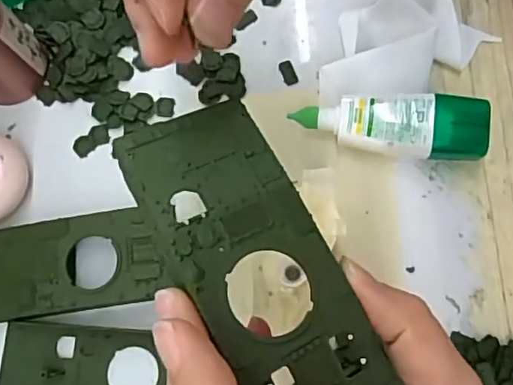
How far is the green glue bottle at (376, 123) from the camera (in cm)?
29.2
